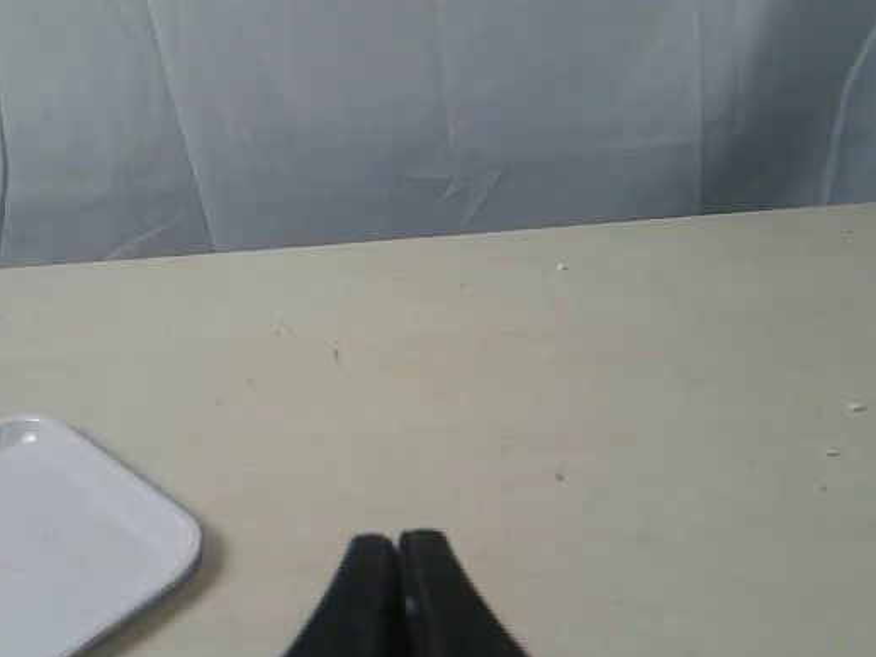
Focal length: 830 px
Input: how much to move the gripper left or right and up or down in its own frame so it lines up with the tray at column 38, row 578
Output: Left by 15.9 cm, then down by 14.9 cm.
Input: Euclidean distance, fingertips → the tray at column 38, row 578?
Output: 31.5 cm.
